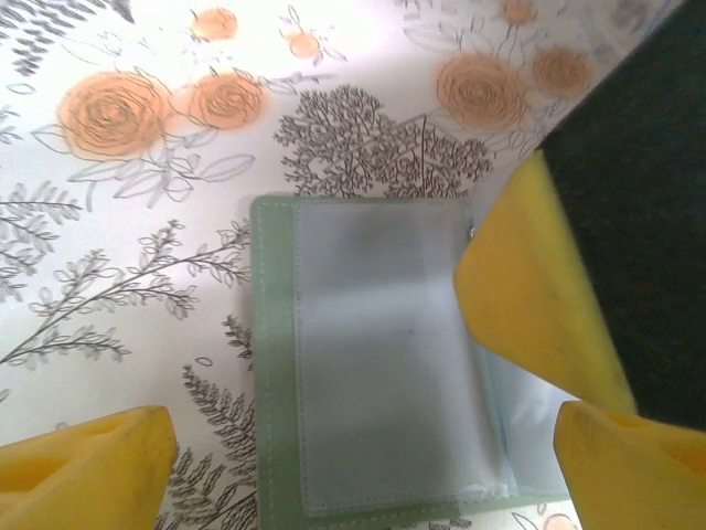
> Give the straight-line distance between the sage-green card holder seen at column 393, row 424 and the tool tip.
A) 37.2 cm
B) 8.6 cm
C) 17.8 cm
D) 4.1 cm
D
